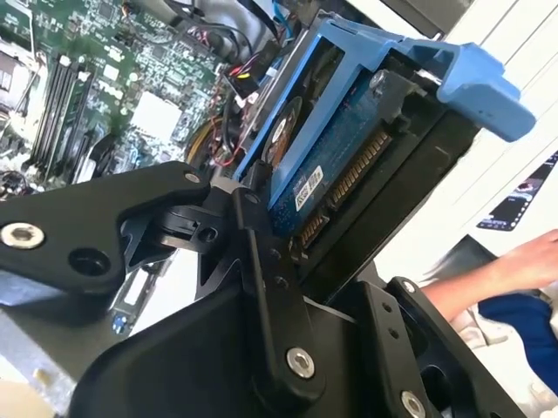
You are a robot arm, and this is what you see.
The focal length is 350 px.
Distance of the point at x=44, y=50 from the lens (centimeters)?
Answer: 35.7 cm
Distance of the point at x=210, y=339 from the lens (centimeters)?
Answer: 6.9 cm
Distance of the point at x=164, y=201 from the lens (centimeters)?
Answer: 9.4 cm
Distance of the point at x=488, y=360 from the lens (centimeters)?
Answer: 61.2 cm
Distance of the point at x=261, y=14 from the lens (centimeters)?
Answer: 26.3 cm
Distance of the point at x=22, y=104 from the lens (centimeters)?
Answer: 38.4 cm
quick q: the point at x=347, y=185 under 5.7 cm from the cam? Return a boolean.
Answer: false
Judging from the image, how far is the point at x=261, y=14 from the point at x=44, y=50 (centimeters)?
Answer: 25.2 cm
